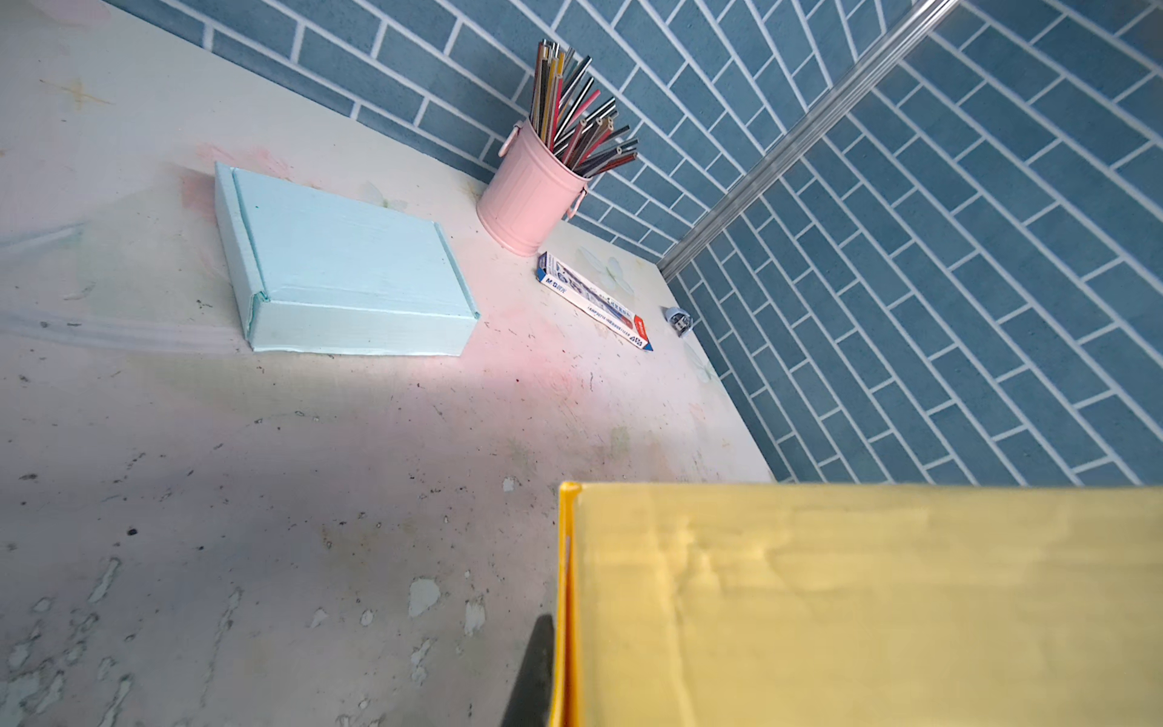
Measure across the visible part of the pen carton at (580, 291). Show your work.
True span: about 19.5 cm
Edges: (538, 262), (648, 339)
Apparent span = sqrt((648 - 538)^2 + (339 - 262)^2) = 134 px
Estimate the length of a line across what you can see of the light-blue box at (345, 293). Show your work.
True span: about 11.4 cm
Edges: (344, 353), (349, 199)
Apparent span = sqrt((349 - 344)^2 + (353 - 199)^2) = 154 px
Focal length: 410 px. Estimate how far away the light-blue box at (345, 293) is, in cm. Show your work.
Depth = focal length * true span / apparent span = 410 * 11.4 / 154 = 30.4 cm
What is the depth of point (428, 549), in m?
0.261
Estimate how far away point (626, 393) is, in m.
0.516
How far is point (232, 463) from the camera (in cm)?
21.7
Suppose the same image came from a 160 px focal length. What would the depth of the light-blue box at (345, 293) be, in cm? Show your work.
Depth = focal length * true span / apparent span = 160 * 11.4 / 154 = 11.8 cm
